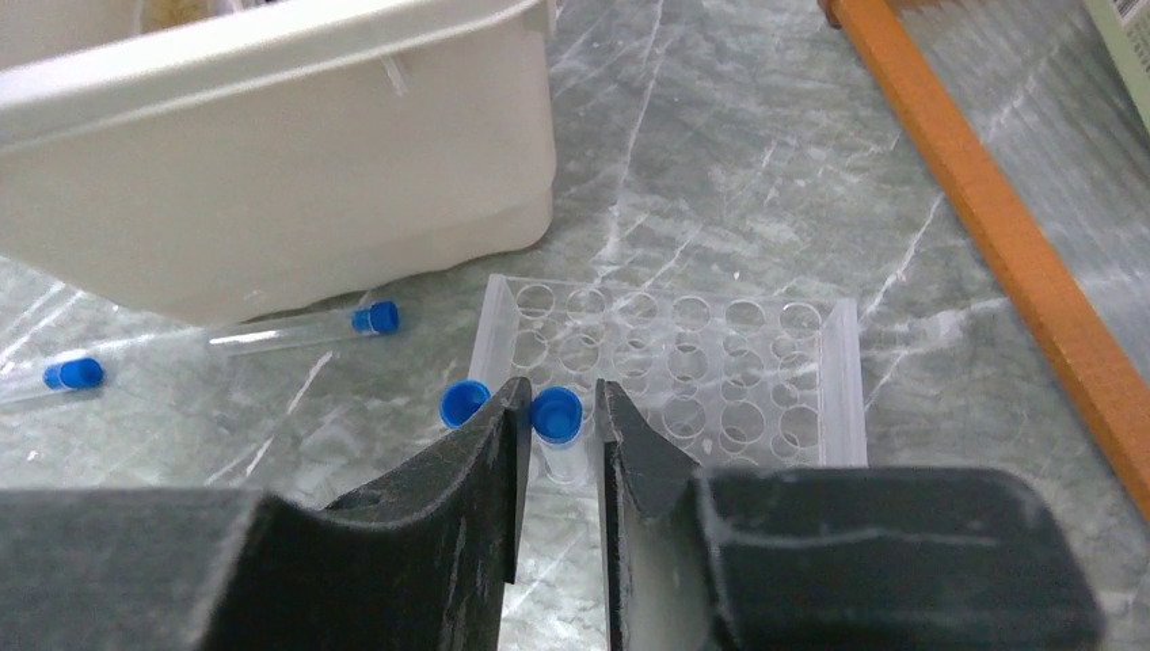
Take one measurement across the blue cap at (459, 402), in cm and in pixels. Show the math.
Real span ≈ 1.3 cm
Edge pixels: (442, 420), (479, 383)
Apparent span = √((479 − 442)² + (420 − 383)²) = 52 px
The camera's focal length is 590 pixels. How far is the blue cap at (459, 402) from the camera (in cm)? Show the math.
Depth = focal length × real span / apparent span = 590 × 1.3 / 52 = 14.8 cm
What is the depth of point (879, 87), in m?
0.286
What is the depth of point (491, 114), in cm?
17.0
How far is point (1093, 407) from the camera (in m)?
0.196
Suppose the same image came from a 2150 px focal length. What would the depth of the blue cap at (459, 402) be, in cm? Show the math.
Depth = focal length × real span / apparent span = 2150 × 1.3 / 52 = 53.8 cm
